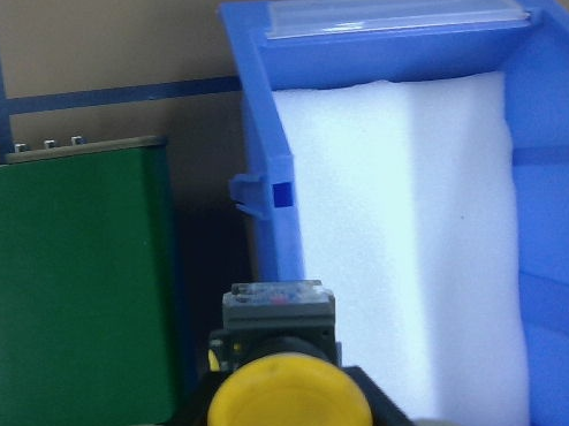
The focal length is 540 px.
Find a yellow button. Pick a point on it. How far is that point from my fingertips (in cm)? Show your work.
Where the fingertips would meet: at (281, 394), depth ~ 16.0 cm
Yellow button: at (289, 415), depth ~ 12.4 cm
Forward = object depth - fingertip depth = 12.4 - 16.0 = -3.6 cm
Right of the fingertips ~ -0.1 cm
Down from the fingertips ~ -0.8 cm
Distance = sqrt(forward**2 + right**2 + down**2) = sqrt((-3.6)**2 + (-0.1)**2 + (-0.8)**2) = 3.7 cm
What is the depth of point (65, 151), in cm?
27.4
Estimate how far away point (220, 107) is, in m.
0.357
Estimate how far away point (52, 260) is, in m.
0.276
